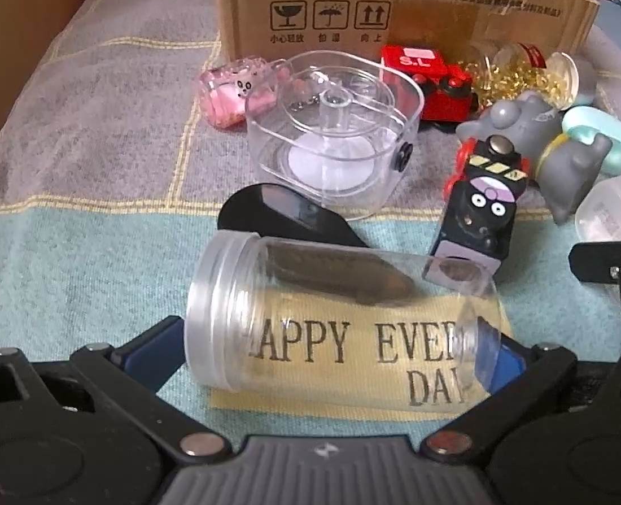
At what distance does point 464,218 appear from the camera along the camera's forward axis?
5.57 inches

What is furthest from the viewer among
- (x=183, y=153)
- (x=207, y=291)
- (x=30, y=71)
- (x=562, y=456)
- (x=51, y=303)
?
(x=30, y=71)

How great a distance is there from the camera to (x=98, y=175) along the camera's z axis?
20.0 cm

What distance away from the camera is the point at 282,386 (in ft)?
0.423

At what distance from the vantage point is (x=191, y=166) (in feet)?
0.674

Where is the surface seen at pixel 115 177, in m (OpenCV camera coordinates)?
(-0.102, -0.038, 0.200)

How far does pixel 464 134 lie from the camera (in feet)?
0.669

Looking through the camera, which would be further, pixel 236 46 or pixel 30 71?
pixel 30 71

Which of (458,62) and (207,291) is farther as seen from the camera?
(458,62)

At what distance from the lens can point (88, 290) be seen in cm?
16.6

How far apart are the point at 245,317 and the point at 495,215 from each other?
3.54 inches

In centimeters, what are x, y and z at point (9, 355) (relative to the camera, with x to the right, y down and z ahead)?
(-7.1, 2.6, 7.9)

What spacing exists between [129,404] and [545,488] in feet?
0.238

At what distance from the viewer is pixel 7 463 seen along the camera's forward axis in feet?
0.155

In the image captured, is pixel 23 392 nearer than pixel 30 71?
Yes

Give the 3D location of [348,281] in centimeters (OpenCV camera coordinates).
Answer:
(1.2, 0.9, 13.3)

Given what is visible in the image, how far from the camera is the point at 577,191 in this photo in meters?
0.170

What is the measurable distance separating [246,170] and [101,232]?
7.8cm

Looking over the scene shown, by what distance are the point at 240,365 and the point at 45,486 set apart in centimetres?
7.9

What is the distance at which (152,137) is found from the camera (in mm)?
216

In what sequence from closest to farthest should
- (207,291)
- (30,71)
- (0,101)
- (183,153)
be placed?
(207,291), (183,153), (0,101), (30,71)

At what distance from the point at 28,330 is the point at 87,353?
9.5cm

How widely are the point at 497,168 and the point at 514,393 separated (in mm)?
95
